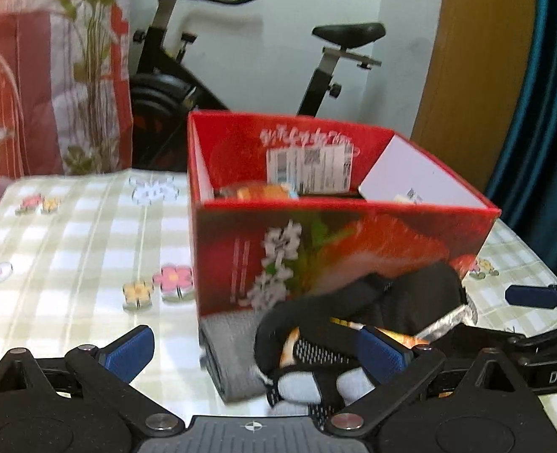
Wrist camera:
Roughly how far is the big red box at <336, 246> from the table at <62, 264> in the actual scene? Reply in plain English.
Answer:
The vector from the big red box at <336, 246> to the table at <62, 264> has a length of 11.5 inches.
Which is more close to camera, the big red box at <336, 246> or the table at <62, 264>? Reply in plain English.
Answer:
In this photo, of the big red box at <336, 246> and the table at <62, 264>, the one closer to the camera is the big red box.
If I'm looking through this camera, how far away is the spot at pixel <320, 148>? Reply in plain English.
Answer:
The distance from the camera to the spot at pixel <320, 148> is 17.2 inches.
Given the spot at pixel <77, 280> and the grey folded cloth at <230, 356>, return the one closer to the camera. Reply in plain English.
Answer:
Depth-wise, of the spot at pixel <77, 280> and the grey folded cloth at <230, 356>, the nearer is the grey folded cloth at <230, 356>.
